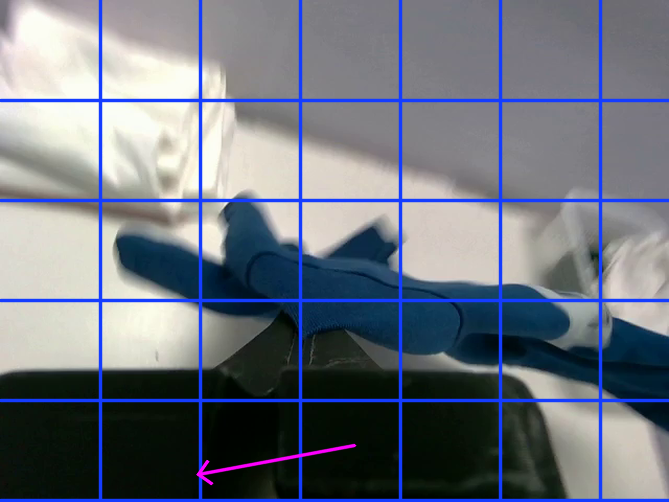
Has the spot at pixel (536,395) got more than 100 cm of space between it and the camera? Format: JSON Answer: {"answer": false}
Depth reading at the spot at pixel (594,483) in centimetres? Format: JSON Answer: {"answer_cm": 62.8}
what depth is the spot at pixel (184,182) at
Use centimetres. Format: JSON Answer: {"answer_cm": 50.9}
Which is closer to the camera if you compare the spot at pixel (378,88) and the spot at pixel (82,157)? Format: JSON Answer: {"answer": "spot at pixel (82,157)"}
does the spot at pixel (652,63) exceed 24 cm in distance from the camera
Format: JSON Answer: {"answer": true}
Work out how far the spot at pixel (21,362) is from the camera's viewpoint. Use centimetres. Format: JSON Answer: {"answer_cm": 42.3}
